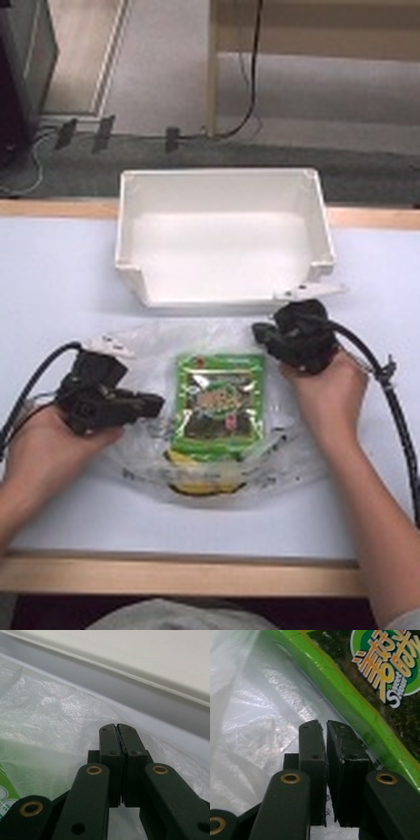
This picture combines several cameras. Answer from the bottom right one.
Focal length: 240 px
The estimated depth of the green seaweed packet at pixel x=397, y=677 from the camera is 13.7 cm.
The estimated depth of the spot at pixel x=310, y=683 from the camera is 13.7 cm.
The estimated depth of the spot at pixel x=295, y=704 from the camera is 12.9 cm.
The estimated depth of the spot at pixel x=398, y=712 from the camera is 12.8 cm.
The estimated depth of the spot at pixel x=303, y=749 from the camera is 8.5 cm.
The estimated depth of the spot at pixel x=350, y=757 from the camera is 7.9 cm.
